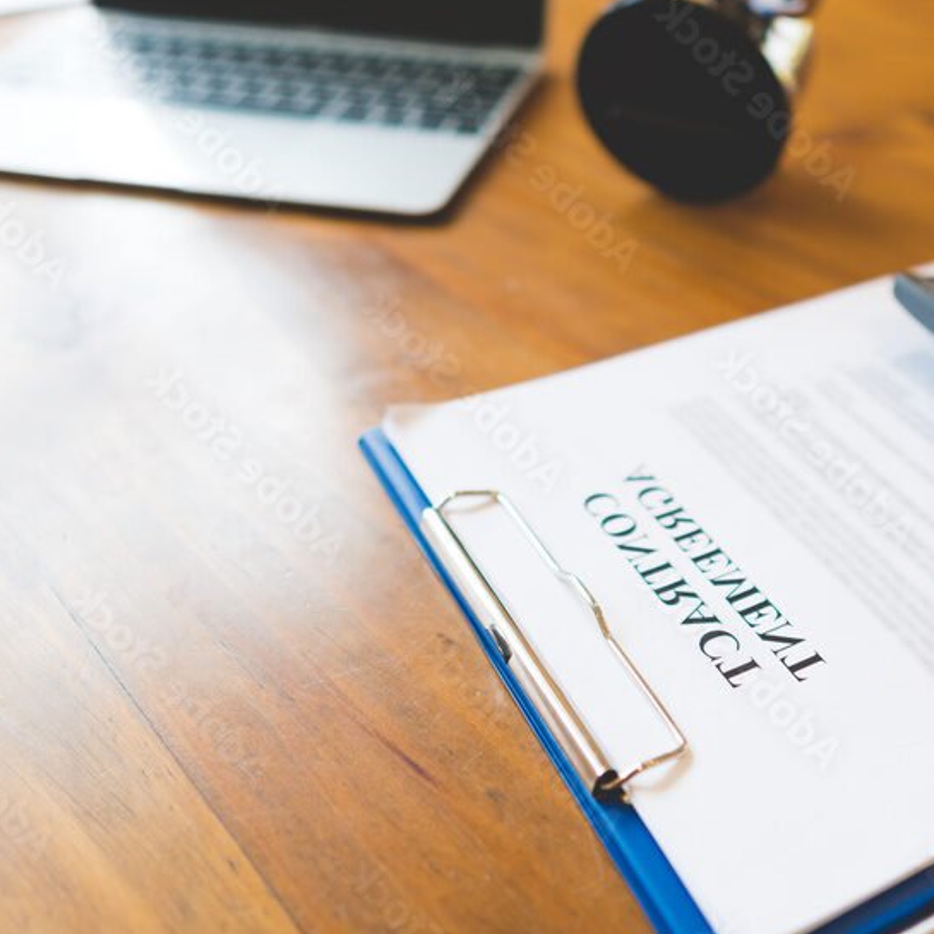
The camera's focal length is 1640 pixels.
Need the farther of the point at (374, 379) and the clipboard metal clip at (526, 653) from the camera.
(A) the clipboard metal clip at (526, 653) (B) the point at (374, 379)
(B)
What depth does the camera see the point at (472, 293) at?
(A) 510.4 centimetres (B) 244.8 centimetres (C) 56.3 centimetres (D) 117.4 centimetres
(C)
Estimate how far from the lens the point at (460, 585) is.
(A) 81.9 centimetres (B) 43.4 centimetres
(B)
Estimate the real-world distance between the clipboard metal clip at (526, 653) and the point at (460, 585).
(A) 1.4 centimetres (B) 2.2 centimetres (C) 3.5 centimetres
(C)
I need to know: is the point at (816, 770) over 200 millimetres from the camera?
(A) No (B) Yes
(B)
